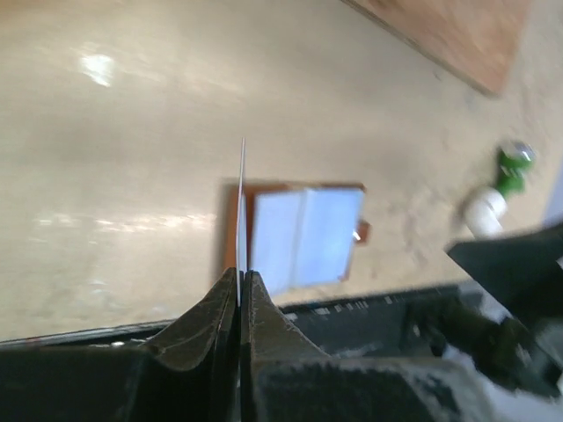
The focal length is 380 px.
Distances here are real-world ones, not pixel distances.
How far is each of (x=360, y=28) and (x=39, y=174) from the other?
0.912ft

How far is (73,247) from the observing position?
242 mm

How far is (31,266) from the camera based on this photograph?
230mm

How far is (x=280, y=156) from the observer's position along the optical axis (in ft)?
1.048

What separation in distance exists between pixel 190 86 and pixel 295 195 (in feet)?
0.413

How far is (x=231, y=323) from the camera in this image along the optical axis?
9.1 centimetres

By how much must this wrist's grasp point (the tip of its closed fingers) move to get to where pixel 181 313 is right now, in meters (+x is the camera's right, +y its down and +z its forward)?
(-0.067, 0.059, 0.159)

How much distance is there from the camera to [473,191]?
527 mm

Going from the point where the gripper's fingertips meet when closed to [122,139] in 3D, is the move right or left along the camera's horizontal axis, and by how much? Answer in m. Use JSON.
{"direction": "left", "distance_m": 0.089}

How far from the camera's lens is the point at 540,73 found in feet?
1.787

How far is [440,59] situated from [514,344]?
34.3 centimetres

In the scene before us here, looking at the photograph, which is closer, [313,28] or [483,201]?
[313,28]

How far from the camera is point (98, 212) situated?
245 mm

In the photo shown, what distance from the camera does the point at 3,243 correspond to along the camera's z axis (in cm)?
21.7

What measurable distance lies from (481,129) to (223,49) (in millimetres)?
375

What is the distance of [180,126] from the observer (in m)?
0.262

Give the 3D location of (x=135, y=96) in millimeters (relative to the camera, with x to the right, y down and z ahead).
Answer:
(-95, -74, 239)

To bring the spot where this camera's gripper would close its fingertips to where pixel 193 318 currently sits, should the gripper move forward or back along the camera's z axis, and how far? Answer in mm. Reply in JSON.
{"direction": "back", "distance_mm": 56}

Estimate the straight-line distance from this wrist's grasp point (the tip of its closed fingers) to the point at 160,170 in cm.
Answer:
14.5

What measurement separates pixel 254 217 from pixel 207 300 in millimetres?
202

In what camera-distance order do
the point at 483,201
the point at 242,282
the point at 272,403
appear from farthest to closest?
the point at 483,201, the point at 242,282, the point at 272,403

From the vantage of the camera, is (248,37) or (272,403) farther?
(248,37)

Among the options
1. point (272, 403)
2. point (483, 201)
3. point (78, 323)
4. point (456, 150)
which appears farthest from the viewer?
point (483, 201)

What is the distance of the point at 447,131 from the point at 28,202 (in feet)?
1.400

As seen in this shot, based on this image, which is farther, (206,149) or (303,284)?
(303,284)

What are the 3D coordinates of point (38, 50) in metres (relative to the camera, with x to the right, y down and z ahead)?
(-0.135, -0.089, 0.202)

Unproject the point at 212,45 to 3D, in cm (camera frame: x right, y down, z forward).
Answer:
(-4.8, -11.5, 26.0)
